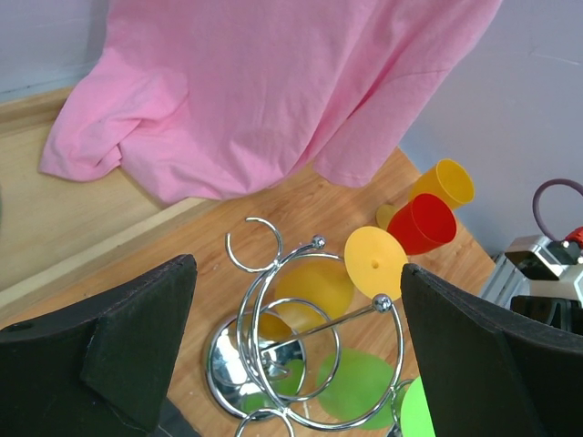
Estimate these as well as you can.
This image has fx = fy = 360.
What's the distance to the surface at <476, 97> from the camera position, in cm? Approximately 71.5 centimeters
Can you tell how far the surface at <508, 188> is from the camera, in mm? Approximately 757 millimeters
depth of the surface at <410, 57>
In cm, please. Approximately 36.0 centimeters
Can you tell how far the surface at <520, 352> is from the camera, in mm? Approximately 68 millimeters
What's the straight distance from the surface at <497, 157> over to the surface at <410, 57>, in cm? Approximately 49.0 centimeters
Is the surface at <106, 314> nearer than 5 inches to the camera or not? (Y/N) Y
